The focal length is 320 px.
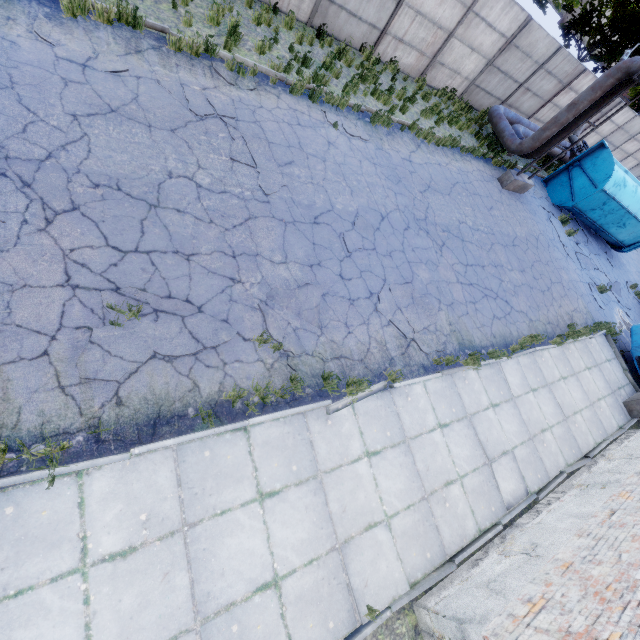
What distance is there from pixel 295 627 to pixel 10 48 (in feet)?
32.8

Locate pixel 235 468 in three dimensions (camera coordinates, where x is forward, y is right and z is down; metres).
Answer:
(4.51, -1.19, 2.09)

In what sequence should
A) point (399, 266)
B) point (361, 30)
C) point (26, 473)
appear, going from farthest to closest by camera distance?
point (361, 30)
point (399, 266)
point (26, 473)

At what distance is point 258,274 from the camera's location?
6031 mm

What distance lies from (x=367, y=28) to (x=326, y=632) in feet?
55.6

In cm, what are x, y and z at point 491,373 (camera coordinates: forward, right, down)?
(828, 444, 138)

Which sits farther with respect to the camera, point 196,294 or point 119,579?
point 196,294

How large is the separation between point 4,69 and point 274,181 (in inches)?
185

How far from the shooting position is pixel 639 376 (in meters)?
13.0

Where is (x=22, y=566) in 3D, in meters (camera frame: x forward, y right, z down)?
(3.22, -2.99, 2.48)

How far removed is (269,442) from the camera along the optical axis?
16.0 feet

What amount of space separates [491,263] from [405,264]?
4.26m

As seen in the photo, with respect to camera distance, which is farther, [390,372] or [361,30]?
[361,30]

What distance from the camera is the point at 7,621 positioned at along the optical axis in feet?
9.98

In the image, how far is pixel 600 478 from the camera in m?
7.50

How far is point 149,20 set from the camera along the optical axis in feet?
23.7

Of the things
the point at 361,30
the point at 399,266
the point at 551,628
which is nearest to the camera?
the point at 551,628

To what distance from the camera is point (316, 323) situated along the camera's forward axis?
6195 mm

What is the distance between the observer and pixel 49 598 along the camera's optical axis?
127 inches

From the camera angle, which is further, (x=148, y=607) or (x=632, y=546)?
(x=632, y=546)

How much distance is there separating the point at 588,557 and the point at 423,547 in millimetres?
2386

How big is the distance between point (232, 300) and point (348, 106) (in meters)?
8.54

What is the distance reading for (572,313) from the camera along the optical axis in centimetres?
1231
